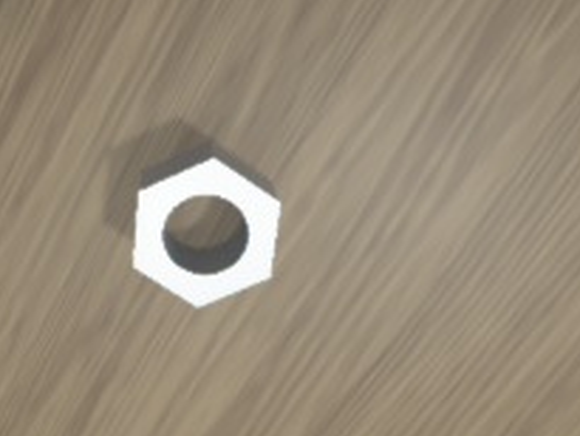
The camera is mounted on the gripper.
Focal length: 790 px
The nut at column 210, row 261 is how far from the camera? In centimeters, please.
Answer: 23.1 cm
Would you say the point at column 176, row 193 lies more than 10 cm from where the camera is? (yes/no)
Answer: yes
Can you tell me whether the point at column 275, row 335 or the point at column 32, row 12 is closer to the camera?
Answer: the point at column 32, row 12
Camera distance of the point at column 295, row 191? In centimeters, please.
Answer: 23.9 cm
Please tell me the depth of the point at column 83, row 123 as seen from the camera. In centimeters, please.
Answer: 22.2 cm
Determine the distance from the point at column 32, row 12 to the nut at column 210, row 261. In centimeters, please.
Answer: 8.7 cm
